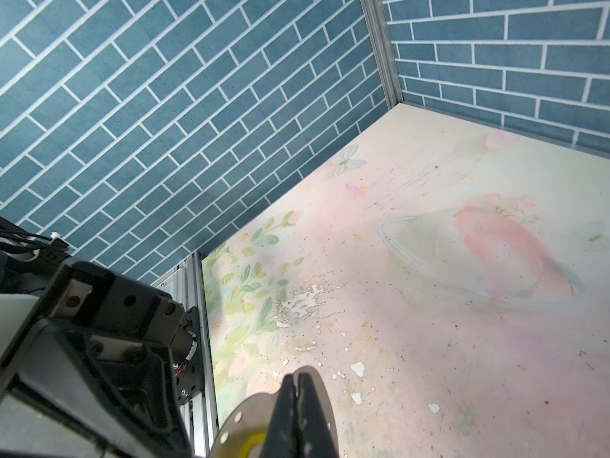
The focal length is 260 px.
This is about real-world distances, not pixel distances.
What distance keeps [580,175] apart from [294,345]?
49.7 centimetres

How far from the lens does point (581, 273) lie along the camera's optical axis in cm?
32.6

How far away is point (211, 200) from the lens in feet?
2.372

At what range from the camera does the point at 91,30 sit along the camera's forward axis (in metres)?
0.477

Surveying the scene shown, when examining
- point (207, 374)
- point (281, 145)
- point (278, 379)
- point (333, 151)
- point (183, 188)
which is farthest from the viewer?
point (333, 151)

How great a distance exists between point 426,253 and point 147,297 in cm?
40.9

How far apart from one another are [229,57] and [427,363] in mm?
663

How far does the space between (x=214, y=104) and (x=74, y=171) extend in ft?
1.133

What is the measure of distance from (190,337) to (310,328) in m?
0.275

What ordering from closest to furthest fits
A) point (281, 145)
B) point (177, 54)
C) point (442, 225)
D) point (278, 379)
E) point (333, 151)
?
1. point (278, 379)
2. point (442, 225)
3. point (177, 54)
4. point (281, 145)
5. point (333, 151)

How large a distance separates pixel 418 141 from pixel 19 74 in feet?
2.628

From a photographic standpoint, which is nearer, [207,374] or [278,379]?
[278,379]

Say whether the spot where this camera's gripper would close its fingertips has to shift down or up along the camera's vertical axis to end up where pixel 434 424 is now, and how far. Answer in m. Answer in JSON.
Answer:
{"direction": "down", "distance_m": 0.159}

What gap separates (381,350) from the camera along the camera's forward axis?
37.2 cm

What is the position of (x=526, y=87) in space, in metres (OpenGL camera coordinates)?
(0.376, 0.225, -0.467)

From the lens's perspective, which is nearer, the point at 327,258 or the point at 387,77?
the point at 327,258

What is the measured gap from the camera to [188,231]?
2.430ft

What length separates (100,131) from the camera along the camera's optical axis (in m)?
0.551

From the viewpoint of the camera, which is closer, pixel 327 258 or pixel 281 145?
pixel 327 258

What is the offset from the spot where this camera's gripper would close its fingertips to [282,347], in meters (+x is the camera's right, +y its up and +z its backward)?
(-0.035, -0.142, -0.353)

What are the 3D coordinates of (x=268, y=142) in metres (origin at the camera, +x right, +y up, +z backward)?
(-0.100, 0.218, -0.711)

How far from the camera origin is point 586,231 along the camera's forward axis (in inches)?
13.82

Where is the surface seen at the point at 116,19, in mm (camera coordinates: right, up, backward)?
(-355, 366, -484)

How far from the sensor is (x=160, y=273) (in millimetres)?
774

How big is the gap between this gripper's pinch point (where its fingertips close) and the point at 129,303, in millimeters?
106

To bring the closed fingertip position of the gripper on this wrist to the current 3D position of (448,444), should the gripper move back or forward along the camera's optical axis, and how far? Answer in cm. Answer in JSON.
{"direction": "forward", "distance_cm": 19.0}

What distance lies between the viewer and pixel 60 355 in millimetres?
97
